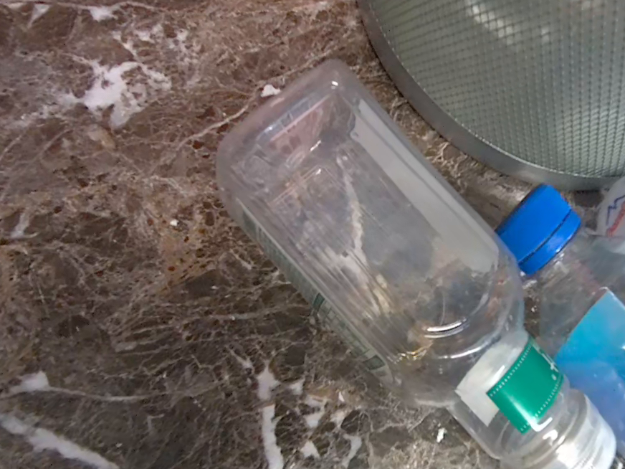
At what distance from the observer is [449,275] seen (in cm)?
15.2

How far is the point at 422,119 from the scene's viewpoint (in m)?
0.232

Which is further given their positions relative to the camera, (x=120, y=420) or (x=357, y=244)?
(x=120, y=420)

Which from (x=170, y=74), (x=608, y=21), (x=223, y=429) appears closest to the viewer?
(x=608, y=21)

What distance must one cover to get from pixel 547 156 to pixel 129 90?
0.182 m

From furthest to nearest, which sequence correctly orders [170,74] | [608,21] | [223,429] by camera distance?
[170,74]
[223,429]
[608,21]

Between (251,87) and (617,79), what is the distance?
0.151 meters

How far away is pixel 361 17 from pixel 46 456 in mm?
218

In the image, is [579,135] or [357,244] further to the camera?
[579,135]

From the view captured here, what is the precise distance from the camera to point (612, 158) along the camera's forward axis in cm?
19.5

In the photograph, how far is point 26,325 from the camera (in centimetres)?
19.8

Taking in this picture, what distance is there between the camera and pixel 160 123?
0.226 metres

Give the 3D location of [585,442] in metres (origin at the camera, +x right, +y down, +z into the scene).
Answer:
(0.092, 0.065, 0.143)

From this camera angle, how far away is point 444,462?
0.602 feet

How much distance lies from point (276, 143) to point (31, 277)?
109 millimetres

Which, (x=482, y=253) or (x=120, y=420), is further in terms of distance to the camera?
(x=120, y=420)

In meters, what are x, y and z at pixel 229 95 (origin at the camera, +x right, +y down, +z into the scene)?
(-0.033, -0.055, 0.232)

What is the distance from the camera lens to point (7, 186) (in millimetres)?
214

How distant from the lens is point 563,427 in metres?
0.146

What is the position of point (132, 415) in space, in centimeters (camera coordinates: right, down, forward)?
(-6.4, 6.3, 18.8)

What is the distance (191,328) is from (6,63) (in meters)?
0.125

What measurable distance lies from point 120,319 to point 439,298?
0.399ft

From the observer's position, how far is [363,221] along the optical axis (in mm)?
158
